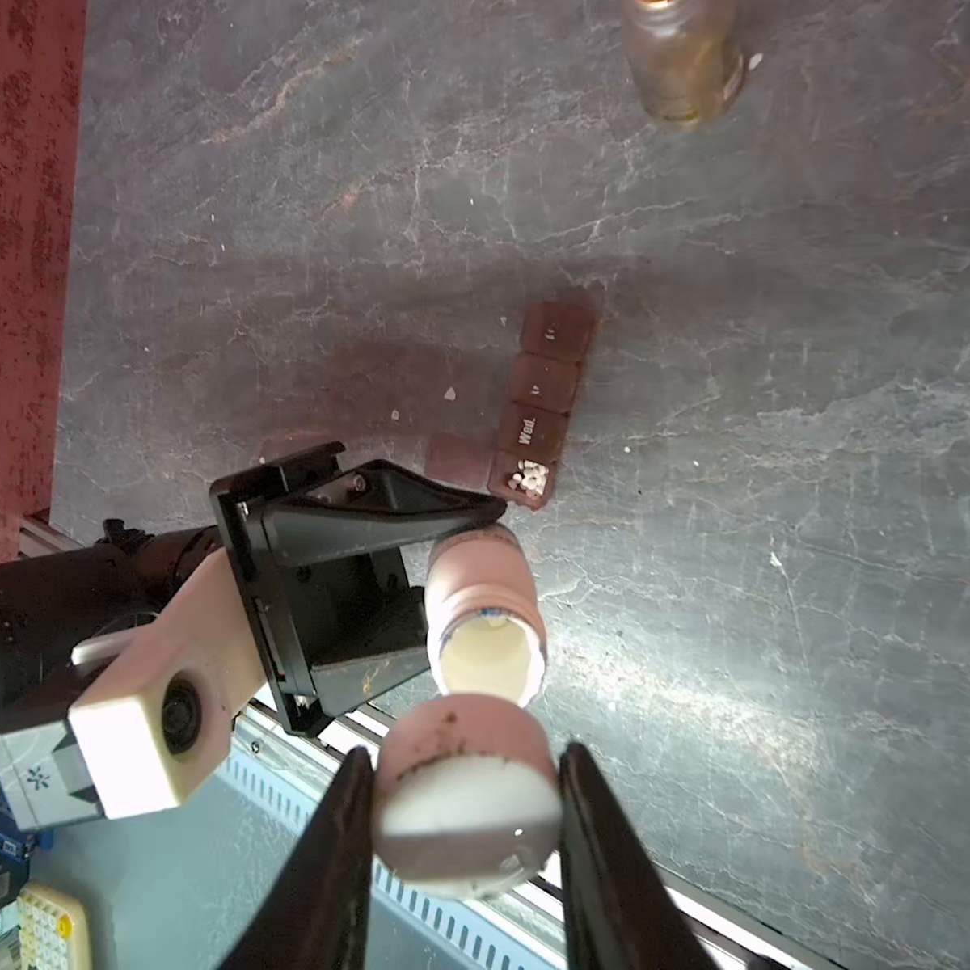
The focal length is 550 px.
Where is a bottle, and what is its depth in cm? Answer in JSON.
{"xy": [679, 45], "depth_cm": 24.1}
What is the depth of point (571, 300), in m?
0.339
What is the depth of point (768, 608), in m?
0.295
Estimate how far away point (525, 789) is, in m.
0.082
